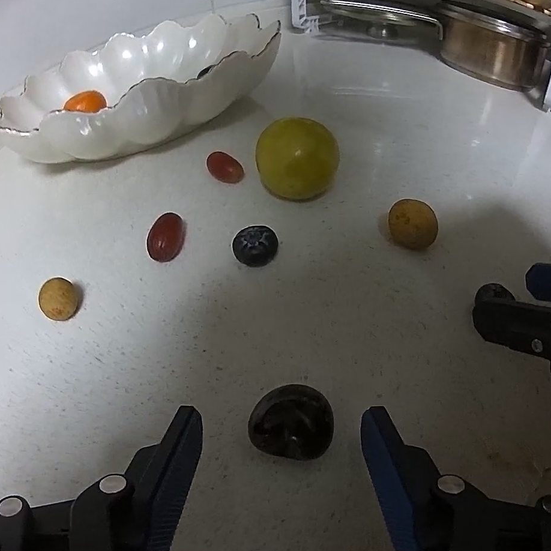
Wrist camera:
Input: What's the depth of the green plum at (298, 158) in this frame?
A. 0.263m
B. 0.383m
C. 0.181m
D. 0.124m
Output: C. 0.181m
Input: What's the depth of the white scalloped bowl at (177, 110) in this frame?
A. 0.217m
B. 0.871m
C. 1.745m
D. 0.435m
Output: A. 0.217m
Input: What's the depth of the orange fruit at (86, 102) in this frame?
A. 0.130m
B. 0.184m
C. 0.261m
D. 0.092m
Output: C. 0.261m
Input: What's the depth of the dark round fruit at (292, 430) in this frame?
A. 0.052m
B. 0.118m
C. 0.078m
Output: B. 0.118m
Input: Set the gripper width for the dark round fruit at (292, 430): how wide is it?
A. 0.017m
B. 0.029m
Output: B. 0.029m
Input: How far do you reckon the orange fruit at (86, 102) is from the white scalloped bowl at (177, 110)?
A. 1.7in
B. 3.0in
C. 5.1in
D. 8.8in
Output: C. 5.1in
